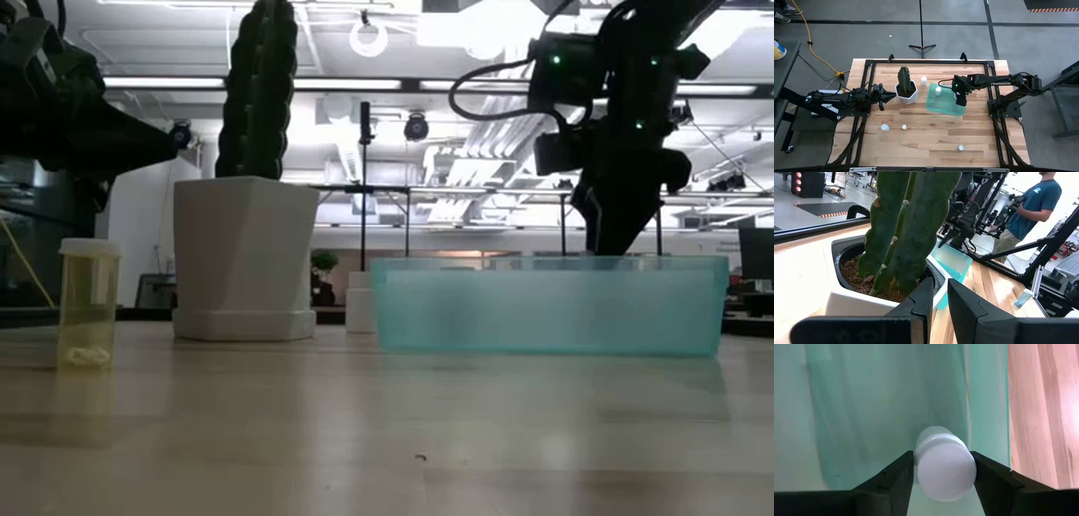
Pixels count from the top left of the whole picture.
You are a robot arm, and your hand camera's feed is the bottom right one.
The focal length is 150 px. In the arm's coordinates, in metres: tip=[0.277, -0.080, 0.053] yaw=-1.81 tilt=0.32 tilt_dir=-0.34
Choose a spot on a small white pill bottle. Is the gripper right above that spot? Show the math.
Small white pill bottle: at (944, 470)
Going straight down, the gripper lands at: (944, 456)
Error right in the picture: about -0.002 m
Error up in the picture: about -0.005 m
Picture right, in the arm's axes = (cos(yaw), sin(yaw)) = (cos(-1.81), sin(-1.81)) = (-0.237, -0.972)
Picture up, in the arm's axes = (-sin(yaw), cos(yaw)) = (0.972, -0.237)
Move = error right * picture right + error up * picture up = -0.002 * (-0.237, -0.972) + (-0.005) * (0.972, -0.237) = (-0.004, 0.003) m
Goal = tip + move = (0.277, -0.080) + (-0.004, 0.003) = (0.273, -0.077) m
Length of the move = sqrt((-0.004)^2 + 0.003^2) = 0.005 m
Lined up (within 0.02 m)? 0.005 < 0.02, so yes
